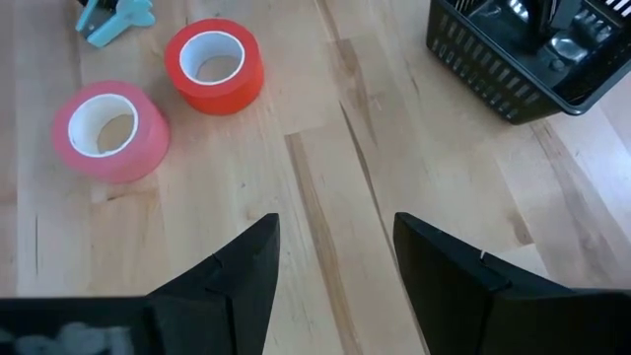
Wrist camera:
Suppose the image is rotated so its left edge becomes the top edge. Would the pink tape roll at (105,100) be above or below the red tape roll at (213,37)?
Above.
Turning the picture a quarter turn clockwise, is the pink tape roll at (105,100) then below or above the red tape roll at (213,37)?
Above.
